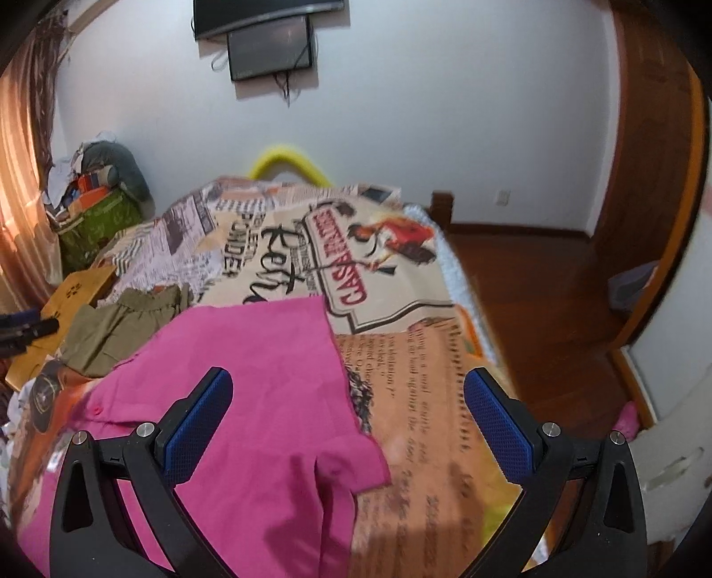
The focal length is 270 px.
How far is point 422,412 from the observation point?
0.760ft

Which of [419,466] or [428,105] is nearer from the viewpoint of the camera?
[419,466]

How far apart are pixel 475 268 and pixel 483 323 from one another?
3.207 ft

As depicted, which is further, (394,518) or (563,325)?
(563,325)

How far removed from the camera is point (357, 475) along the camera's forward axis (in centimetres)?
18.1

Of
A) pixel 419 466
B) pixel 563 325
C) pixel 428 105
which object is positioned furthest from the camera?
pixel 428 105

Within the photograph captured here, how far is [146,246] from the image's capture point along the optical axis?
0.588 metres

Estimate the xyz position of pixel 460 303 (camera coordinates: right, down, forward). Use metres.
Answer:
(0.178, 0.014, 0.414)

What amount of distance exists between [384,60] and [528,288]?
4.351 ft

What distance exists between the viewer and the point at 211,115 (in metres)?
1.087

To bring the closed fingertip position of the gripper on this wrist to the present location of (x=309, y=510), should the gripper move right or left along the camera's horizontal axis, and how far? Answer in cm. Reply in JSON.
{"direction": "left", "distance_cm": 3.0}

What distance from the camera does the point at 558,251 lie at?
1.401 m

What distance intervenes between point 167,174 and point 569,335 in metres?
2.286

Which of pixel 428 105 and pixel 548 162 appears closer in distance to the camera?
pixel 428 105

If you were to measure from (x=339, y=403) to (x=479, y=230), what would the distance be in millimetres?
1616

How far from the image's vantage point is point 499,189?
1366mm

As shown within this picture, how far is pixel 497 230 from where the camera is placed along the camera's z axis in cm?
153.1

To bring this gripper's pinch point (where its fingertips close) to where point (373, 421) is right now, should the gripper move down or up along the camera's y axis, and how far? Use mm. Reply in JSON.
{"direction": "down", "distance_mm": 79}

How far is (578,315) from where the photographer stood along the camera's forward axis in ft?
3.277

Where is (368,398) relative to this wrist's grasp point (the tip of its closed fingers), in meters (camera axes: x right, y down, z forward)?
(0.017, 0.061, 0.116)

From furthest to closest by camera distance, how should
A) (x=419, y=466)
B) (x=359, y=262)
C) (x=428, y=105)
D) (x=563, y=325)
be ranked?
(x=428, y=105)
(x=563, y=325)
(x=359, y=262)
(x=419, y=466)

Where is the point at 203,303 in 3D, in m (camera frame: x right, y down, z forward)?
(-0.215, 0.013, 0.366)

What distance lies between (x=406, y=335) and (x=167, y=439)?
0.880ft

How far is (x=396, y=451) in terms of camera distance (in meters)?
0.208

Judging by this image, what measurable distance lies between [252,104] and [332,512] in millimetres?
1521

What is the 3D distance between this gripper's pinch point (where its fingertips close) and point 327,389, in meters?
0.131

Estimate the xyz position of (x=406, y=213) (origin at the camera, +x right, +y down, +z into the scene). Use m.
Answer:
(0.159, -0.226, 0.730)
